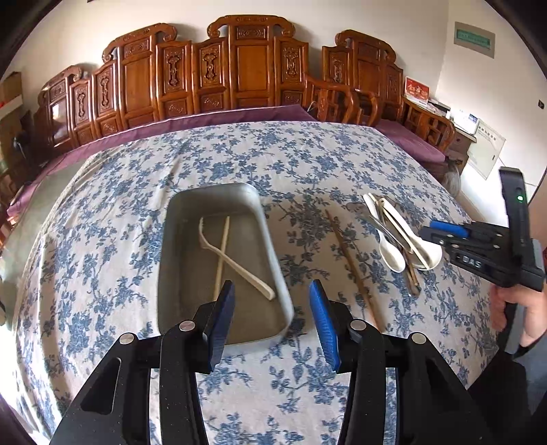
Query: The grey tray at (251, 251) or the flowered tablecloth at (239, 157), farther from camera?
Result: That's the flowered tablecloth.
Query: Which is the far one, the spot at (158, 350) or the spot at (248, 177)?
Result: The spot at (248, 177) is the farther one.
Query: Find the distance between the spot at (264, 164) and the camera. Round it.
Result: Estimated at 42 centimeters.
